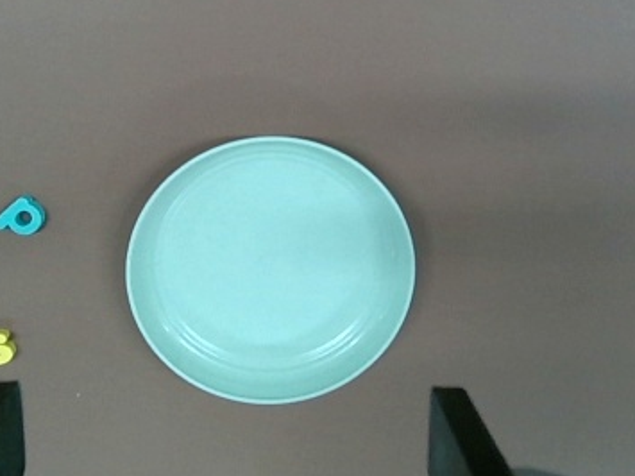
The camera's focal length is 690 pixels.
How far the fingers are from the blue plate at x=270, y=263? Report lengths in inches. Roughly is fine. 13 inches
